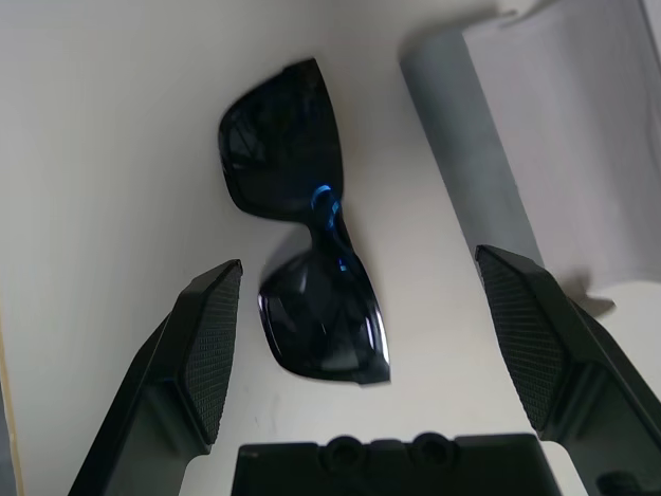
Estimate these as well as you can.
[INFO] the black sunglasses @ (312, 227) distance from lens (metres): 0.176
[INFO] closest to lens, the spot at (117, 276) or the spot at (649, 283): spot at (117, 276)
[INFO] distance from camera to the spot at (79, 199) (metres): 0.174
[INFO] the spot at (433, 186) distance from viewpoint (metres): 0.207
[INFO] the spot at (209, 98) camera depth (metres): 0.184
[INFO] depth reading for the spot at (568, 47) (metres): 0.206
[INFO] distance camera to the spot at (485, 118) (metres): 0.184
[INFO] real distance the black sunglasses @ (312, 227) to the spot at (433, 186) (metres): 0.070
